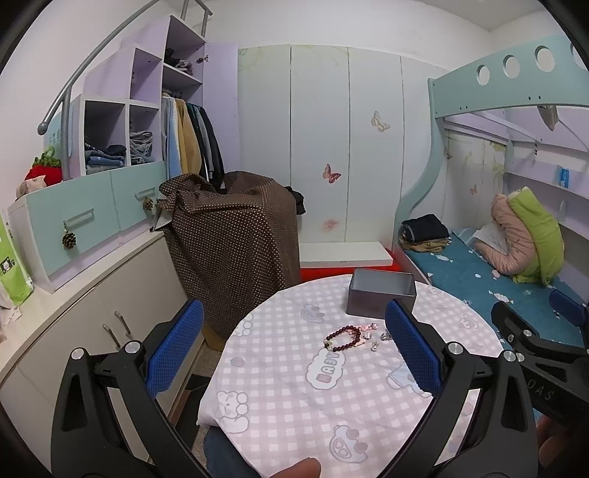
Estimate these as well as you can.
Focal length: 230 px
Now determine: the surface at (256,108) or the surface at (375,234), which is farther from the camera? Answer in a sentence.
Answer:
It's the surface at (375,234).
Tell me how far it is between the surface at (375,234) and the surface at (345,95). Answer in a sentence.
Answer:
They're about 1.03 m apart.
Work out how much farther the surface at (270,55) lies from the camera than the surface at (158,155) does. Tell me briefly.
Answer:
Roughly 0.27 m.
